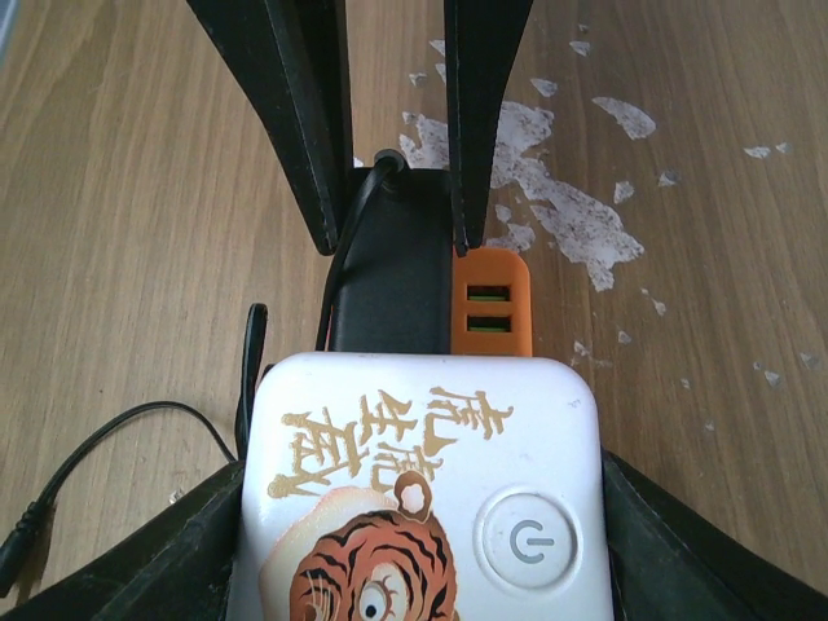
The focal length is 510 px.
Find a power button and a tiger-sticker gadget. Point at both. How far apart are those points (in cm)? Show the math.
Power button: pixel (531, 542), depth ≈ 7.3 cm
Tiger-sticker gadget: pixel (369, 556), depth ≈ 7.2 cm
Offset across the image ≈ 2.3 cm
Depth offset = 7.3 − 7.2 = 0.1 cm
Straight-line distance = √(offset across the image² + depth offset²) = √(2.3² + 0.1²) = 2.3 cm
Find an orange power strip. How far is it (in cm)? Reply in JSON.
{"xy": [489, 296], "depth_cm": 15.0}
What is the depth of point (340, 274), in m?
0.109
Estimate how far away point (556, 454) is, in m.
0.077
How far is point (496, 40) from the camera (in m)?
0.087
